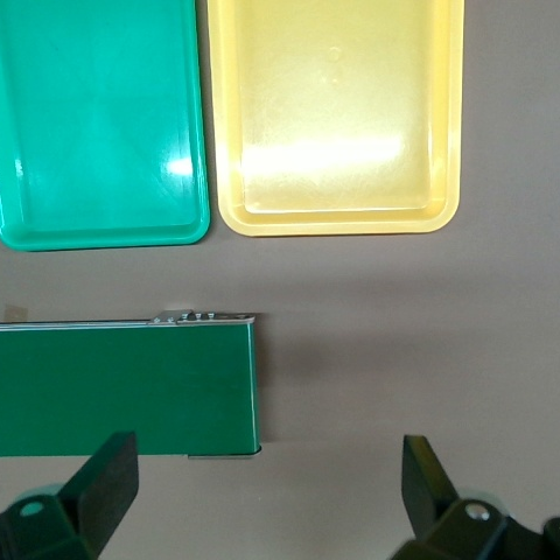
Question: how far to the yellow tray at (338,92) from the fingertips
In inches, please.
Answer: 17.2 inches

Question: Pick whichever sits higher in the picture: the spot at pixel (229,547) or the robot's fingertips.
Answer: the robot's fingertips

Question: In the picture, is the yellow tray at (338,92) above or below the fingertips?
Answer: above

